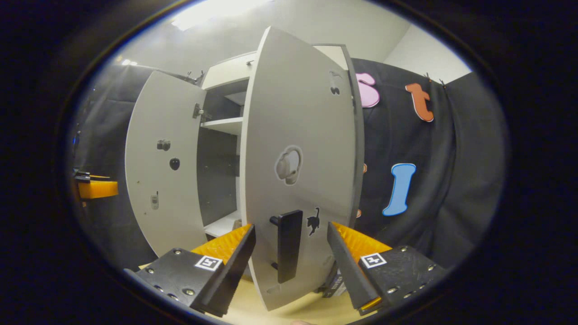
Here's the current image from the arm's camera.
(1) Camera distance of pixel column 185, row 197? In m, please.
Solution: 0.362 m
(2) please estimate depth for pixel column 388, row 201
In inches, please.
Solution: 22.2 in
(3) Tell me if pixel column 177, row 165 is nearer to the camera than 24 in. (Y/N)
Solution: Y
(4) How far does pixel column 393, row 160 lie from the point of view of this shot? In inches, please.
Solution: 21.1 in
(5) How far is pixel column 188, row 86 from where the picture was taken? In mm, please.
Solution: 304 mm
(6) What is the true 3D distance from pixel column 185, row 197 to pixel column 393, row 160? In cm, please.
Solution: 83.5 cm
